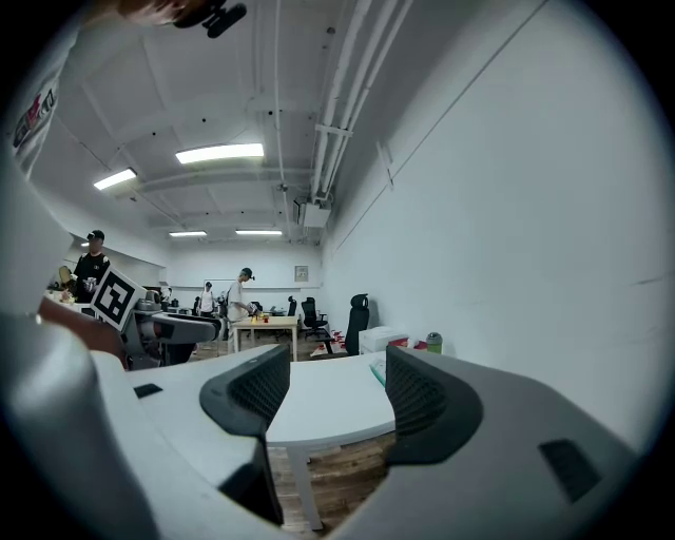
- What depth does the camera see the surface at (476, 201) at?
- 2.0 ft
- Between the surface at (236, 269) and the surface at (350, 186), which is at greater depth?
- the surface at (236, 269)
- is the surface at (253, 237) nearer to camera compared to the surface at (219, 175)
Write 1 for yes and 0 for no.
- 0
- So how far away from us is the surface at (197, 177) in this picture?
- 7.9 ft
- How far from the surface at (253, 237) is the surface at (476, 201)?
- 18.2 ft
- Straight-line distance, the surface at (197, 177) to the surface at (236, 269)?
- 10.0 ft
